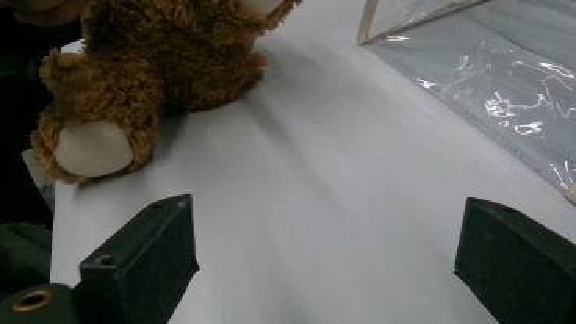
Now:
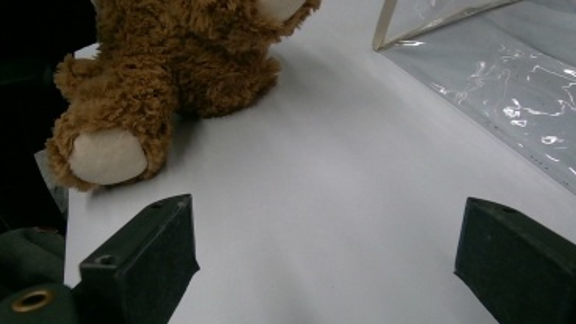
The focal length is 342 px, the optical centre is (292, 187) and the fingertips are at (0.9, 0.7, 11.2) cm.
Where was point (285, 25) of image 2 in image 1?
[268, 19]
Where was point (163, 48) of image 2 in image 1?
[148, 42]
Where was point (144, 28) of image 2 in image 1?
[129, 22]
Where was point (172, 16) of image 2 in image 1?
[157, 9]
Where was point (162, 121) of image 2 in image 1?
[147, 113]
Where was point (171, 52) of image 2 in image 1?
[156, 45]
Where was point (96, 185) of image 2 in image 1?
[82, 177]
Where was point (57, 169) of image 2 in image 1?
[42, 161]
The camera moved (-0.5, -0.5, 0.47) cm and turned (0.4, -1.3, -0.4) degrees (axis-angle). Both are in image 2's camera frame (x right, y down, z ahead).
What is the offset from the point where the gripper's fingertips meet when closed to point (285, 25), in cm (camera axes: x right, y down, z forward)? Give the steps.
In image 1: (268, 19)
Lens distortion: small
With the camera's turn undone = (268, 19) rotated by (-0.4, 1.3, 0.4) degrees = (277, 22)
Shift in x = 277 - 285 = -8 px, too small to triangulate
Depth: about 23.3 cm
Right of the camera = (x - centre x) * depth / focal length = (285 - 292) * 23.3 / 342 = -0.5 cm
Down from the camera = (y - centre y) * depth / focal length = (25 - 187) * 23.3 / 342 = -11.0 cm
From the fingertips = (right, down, depth) - fingertips = (-0.5, -11.0, 23.3) - (0.9, 0.7, 11.2) = (-1.4, -11.7, 12.1) cm
Between the fingers? no
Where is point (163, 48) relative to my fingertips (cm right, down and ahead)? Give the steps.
In image 1: (148, 42)
Lens distortion: small
With the camera's turn undone = (148, 42) rotated by (-0.4, 1.3, 0.4) degrees = (158, 45)
Shift in x = 158 - 163 = -5 px, too small to triangulate
Depth: about 25.0 cm
Right of the camera: about -9.5 cm
Down from the camera: about -10.3 cm
From the fingertips = (right, down, depth) - fingertips = (-9.5, -10.3, 25.0) - (0.9, 0.7, 11.2) = (-10.4, -11.0, 13.8) cm
Between the fingers? no
